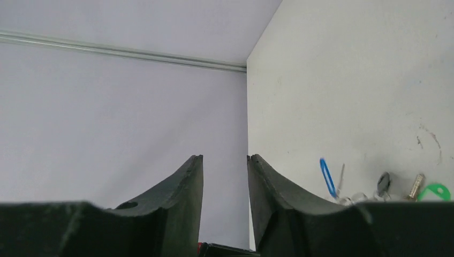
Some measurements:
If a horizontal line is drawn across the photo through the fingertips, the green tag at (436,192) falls below it.
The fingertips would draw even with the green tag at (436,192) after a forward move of 17mm.
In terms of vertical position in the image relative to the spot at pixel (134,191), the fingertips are further up.
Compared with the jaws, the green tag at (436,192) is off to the right.
